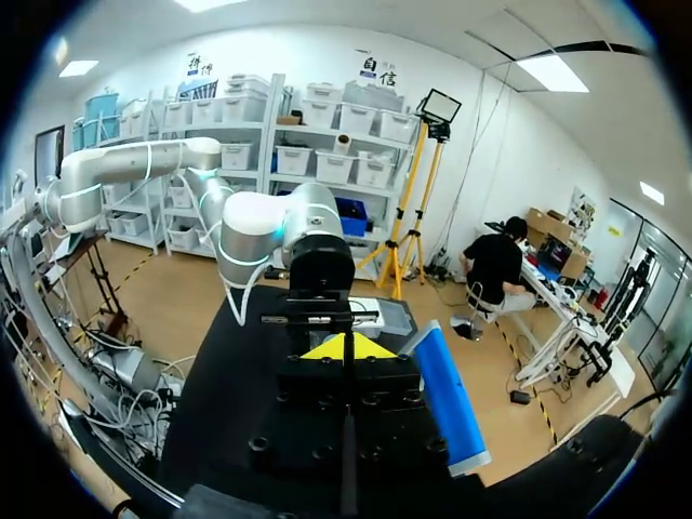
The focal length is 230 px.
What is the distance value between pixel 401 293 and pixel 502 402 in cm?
148.0

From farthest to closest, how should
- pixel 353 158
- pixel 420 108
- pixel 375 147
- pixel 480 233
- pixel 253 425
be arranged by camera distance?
1. pixel 480 233
2. pixel 375 147
3. pixel 353 158
4. pixel 420 108
5. pixel 253 425

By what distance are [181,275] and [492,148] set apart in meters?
3.658

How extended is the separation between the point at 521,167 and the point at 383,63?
2.136 meters

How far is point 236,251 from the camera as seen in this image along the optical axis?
342 mm

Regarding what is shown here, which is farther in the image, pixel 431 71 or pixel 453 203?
pixel 453 203

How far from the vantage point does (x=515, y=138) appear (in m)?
2.041

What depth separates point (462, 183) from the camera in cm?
230.3

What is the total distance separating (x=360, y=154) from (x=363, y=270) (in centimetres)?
113.7

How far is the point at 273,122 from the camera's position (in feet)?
4.886

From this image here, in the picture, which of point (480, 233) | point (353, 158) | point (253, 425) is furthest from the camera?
point (480, 233)

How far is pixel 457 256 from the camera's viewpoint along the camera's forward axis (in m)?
2.755

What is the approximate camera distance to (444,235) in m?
2.586

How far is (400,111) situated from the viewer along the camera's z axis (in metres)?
1.935

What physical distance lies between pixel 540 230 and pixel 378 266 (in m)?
2.282

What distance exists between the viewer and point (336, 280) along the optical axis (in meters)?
0.238

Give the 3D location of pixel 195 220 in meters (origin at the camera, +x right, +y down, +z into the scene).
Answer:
(-1.675, -0.351, 2.032)

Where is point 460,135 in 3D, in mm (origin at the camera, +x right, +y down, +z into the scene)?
(1193, -1274, 2047)

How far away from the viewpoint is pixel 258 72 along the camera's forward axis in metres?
1.641

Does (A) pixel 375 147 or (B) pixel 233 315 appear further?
(A) pixel 375 147

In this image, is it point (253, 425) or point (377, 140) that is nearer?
point (253, 425)

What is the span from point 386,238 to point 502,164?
182.1 cm

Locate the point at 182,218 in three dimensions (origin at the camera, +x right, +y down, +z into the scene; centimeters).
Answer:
(-188.2, -37.6, 202.5)
